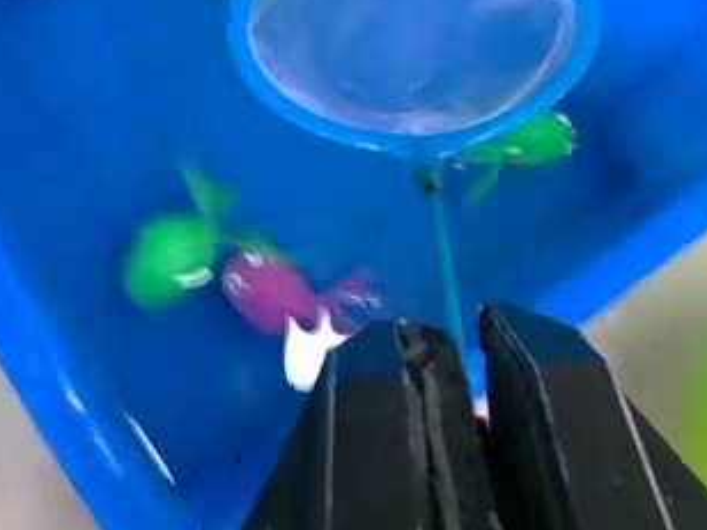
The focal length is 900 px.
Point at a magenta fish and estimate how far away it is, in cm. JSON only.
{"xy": [274, 297], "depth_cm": 21.3}
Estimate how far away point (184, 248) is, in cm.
20.9
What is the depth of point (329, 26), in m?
0.181
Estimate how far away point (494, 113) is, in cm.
18.1
